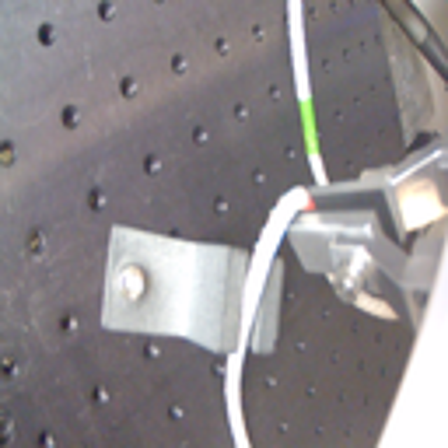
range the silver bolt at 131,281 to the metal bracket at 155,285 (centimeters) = 1.4
